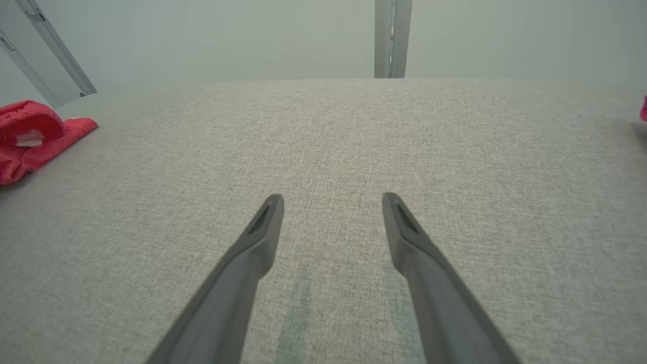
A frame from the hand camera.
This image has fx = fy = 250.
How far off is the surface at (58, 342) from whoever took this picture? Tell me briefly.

Its depth is about 12.9 cm.

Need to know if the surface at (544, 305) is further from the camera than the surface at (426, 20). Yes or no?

no

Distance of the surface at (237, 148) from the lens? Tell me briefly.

It's roughly 22.6 cm from the lens.

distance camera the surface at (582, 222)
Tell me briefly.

13.9 cm from the camera.

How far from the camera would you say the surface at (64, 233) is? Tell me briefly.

It's 18.3 cm away.

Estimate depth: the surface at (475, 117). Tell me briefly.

I'd say 22.5 cm.

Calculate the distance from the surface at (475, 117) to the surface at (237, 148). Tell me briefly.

Estimated: 21.9 cm.

